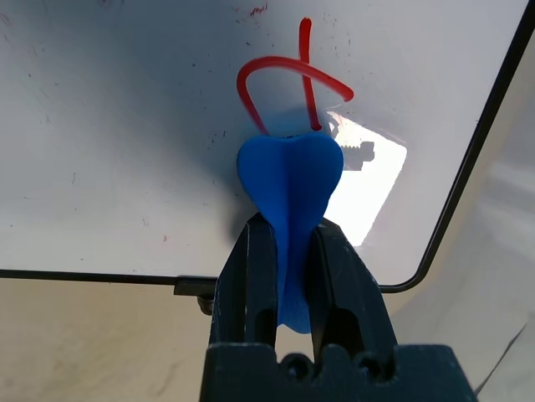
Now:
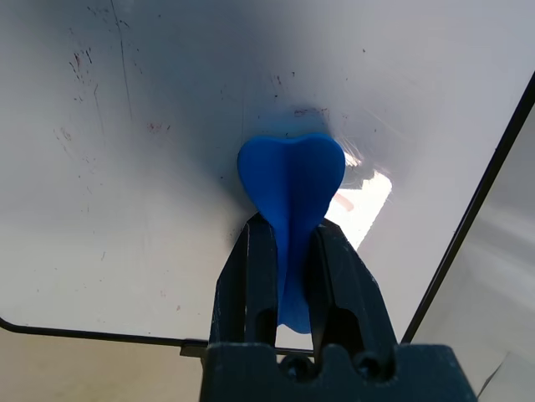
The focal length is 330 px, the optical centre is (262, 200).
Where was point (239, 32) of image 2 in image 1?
out of view
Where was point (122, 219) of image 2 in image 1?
[90, 147]
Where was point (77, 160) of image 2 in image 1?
[29, 78]
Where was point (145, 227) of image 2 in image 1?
[117, 156]
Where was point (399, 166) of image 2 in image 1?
[395, 59]
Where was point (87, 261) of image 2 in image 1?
[61, 201]
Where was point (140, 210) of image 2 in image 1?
[107, 136]
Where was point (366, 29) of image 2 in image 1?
out of view
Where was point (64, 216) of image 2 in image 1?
[28, 149]
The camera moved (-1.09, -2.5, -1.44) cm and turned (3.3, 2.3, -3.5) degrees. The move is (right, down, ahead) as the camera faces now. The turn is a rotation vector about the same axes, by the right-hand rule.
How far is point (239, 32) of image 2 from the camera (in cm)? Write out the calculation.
Same point in image 1: out of view, so can't triangulate
Estimated depth ≈ 10.6 cm
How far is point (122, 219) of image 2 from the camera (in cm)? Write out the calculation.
Same point in image 1: (90, 147)
Lens distortion: small
Without the rotation = (90, 147) rotated by (-3.3, -2.3, 3.5) degrees = (77, 154)
Shift in y = 154 − 219 = -65 px
Pixels from centre = 154 − 200 = -46 px
Depth = (focal length × move down − pixels from centre × move ahead) ÷ shift = (330 × (-2.5) − (-46) × (-1.44)) ÷ (-65) = (-825 − 66.24) ÷ (-65) = -891.24 ÷ (-65) = 13.7 cm
